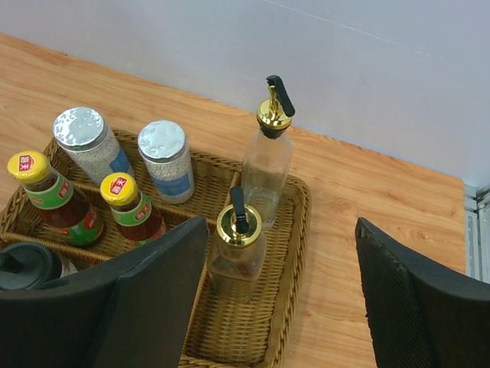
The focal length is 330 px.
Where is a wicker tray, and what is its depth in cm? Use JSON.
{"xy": [238, 333], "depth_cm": 45.7}
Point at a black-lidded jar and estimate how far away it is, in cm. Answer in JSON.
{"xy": [27, 264], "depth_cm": 34.6}
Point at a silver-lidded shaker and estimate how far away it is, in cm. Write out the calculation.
Location: (83, 133)
Opposite edges: (74, 160), (112, 133)
Size in pixels = √((112 − 74)² + (160 − 133)²) = 47 px
Actual size ≈ 5.8 cm
Depth = focal length × actual size ÷ size in pixels = 330 × 5.8 ÷ 47 = 40.7 cm
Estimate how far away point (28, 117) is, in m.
0.56
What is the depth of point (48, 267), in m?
0.35
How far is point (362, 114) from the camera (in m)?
0.59
